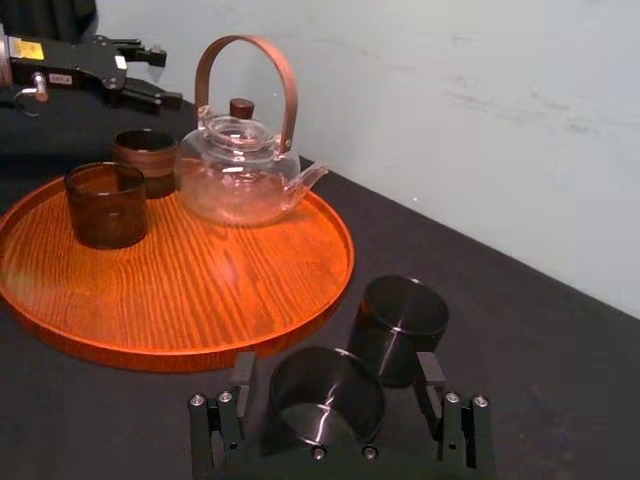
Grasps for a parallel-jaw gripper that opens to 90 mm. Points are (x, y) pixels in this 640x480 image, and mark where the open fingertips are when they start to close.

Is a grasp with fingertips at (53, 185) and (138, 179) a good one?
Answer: No

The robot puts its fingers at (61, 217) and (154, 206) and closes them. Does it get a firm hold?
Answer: Yes

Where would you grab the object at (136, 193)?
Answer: [[54, 209], [157, 203]]

